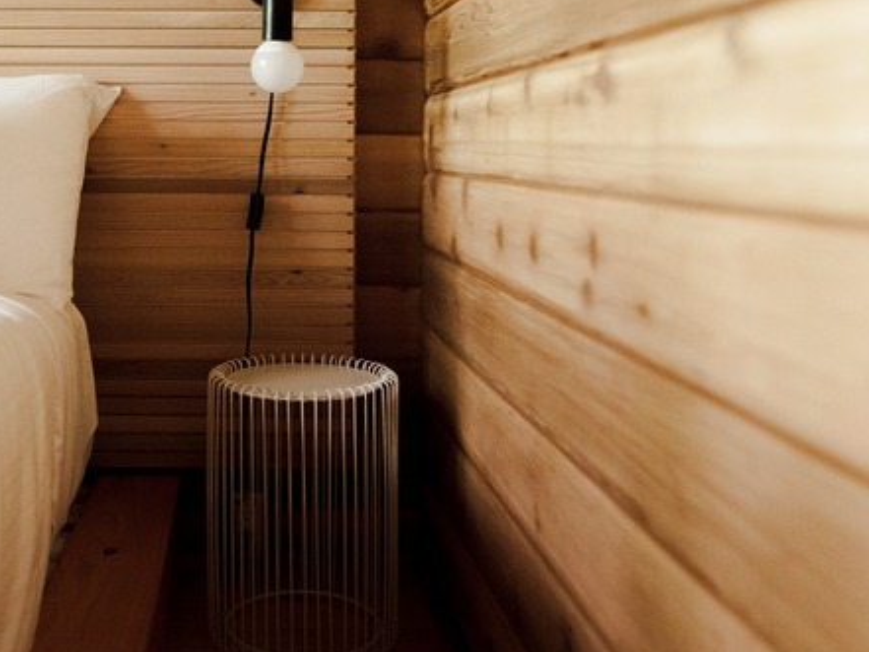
> Estimate the true distance between the black wall sconce at x=274, y=26 and the black electrical cord at x=257, y=219.
0.30m.
> Give the depth of the black wall sconce at x=274, y=26 relative to the camera.
1.63m.
